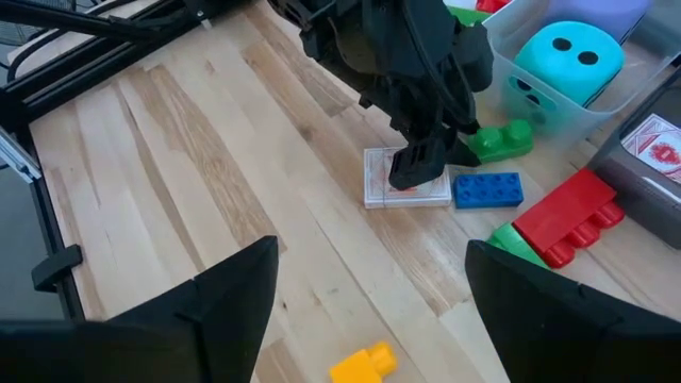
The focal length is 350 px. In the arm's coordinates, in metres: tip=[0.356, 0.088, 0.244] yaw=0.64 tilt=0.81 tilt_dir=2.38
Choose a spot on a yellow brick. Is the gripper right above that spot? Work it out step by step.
Yellow brick: pixel (362, 365)
Spot straight below the gripper: (395, 320)
Error right in the image: about -0.030 m
Error up in the image: about -0.040 m
Image right, in the arm's axes = (cos(yaw), sin(yaw)) = (cos(0.64), sin(0.64)) = (0.802, 0.597)
Image up, in the arm's axes = (-sin(yaw), cos(yaw)) = (-0.597, 0.802)
Move = error right * image right + error up * image up = -0.030 * (0.802, 0.597) + (-0.040) * (-0.597, 0.802) = (0.000, -0.050) m
Target = tip + move = (0.356, 0.088) + (0.000, -0.050) = (0.356, 0.038) m
Distance to move = sqrt(0.000^2 + (-0.050)^2) = 0.050 m
Lined up (within 0.02 m)? 0.050 >= 0.02, so no
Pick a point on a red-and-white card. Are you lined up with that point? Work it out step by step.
Red-and-white card: pixel (379, 187)
Spot straight below the gripper: (395, 320)
Error right in the image: about -0.009 m
Error up in the image: about 0.135 m
Image right, in the arm's axes = (cos(yaw), sin(yaw)) = (cos(0.64), sin(0.64)) = (0.802, 0.597)
Image up, in the arm's axes = (-sin(yaw), cos(yaw)) = (-0.597, 0.802)
Move = error right * image right + error up * image up = -0.009 * (0.802, 0.597) + 0.135 * (-0.597, 0.802) = (-0.088, 0.103) m
Target = tip + move = (0.356, 0.088) + (-0.088, 0.103) = (0.268, 0.191) m
Distance to move = sqrt((-0.088)^2 + 0.103^2) = 0.135 m
Lined up (within 0.02 m)? 0.135 >= 0.02, so no
